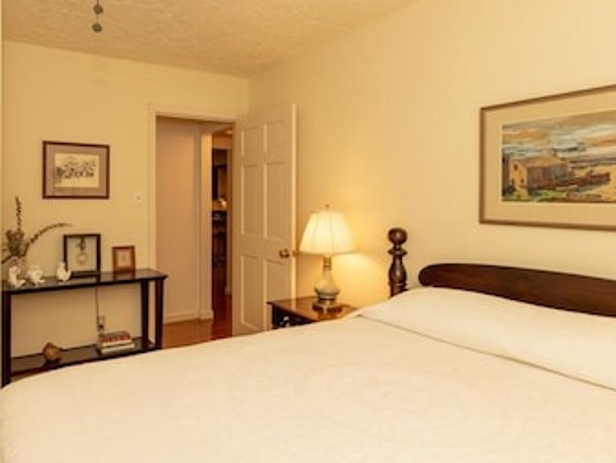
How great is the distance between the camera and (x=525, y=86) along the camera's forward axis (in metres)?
2.39

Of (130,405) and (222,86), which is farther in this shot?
(222,86)

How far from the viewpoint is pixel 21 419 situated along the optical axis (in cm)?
117

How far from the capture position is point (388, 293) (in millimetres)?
3041

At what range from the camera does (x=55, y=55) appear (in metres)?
3.09

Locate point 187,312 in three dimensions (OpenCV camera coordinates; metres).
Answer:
(-1.32, 0.86, 5.03)

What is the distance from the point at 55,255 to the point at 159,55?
168 cm

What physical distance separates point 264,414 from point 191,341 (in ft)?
10.5

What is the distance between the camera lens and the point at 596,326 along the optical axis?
187 centimetres

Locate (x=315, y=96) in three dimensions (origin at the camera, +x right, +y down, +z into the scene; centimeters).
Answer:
(2, -97, 346)

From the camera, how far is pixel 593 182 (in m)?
2.21

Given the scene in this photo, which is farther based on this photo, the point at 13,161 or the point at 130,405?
the point at 13,161

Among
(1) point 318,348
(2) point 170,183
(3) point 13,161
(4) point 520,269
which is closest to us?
(1) point 318,348

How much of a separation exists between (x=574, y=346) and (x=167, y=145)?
396 cm

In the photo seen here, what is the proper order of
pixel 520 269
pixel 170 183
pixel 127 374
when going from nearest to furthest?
1. pixel 127 374
2. pixel 520 269
3. pixel 170 183

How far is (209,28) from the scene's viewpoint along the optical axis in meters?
2.89

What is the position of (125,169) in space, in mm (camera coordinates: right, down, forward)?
(-1442, -487, 3527)

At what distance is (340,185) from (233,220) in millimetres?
1219

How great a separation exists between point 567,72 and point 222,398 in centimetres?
195

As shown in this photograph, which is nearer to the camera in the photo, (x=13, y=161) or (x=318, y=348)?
(x=318, y=348)

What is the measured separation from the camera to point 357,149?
318cm

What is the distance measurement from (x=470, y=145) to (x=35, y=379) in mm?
2236

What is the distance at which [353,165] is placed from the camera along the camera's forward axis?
321 centimetres
